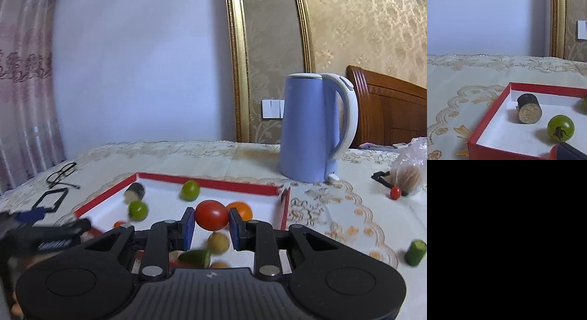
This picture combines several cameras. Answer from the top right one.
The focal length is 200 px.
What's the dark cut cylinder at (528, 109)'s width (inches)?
1.3 in
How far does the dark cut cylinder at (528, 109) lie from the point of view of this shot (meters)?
0.276 m
